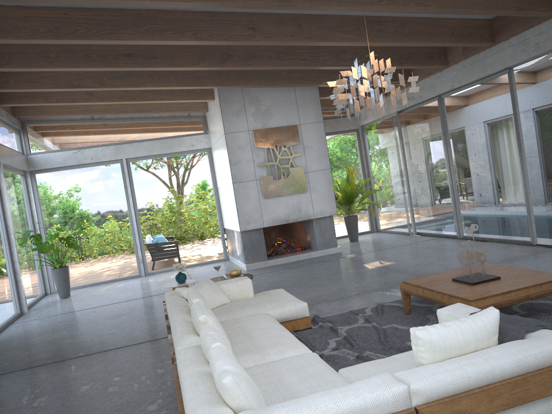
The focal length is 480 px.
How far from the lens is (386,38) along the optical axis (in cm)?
680

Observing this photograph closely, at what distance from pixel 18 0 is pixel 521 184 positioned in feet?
23.3

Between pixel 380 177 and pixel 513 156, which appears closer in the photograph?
pixel 513 156

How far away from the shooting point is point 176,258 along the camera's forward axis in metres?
11.0

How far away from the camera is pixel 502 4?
5.91 metres

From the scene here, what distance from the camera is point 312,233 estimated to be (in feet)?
32.5

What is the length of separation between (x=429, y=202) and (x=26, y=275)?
8.13m

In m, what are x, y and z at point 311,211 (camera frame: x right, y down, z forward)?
(0.72, 0.09, 9.62)

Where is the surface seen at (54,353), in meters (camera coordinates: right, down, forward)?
(-2.52, 1.67, 5.45)

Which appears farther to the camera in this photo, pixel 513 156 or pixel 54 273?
pixel 54 273

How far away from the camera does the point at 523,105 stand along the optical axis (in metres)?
12.4

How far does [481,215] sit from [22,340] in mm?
7486

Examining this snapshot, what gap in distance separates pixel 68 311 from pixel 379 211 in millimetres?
7446

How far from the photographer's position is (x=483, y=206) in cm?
835

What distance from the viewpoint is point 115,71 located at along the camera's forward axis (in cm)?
810

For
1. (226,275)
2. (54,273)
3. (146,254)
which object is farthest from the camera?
(146,254)

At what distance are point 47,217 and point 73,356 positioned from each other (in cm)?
598

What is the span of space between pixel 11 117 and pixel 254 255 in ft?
18.1

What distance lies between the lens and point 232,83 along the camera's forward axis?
861 cm

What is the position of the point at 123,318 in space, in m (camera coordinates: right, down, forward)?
(-2.16, 1.57, 6.75)

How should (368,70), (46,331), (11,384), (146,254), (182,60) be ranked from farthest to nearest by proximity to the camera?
(146,254) → (182,60) → (46,331) → (11,384) → (368,70)

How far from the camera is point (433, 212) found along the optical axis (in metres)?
9.87

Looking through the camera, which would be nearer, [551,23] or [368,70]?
[368,70]
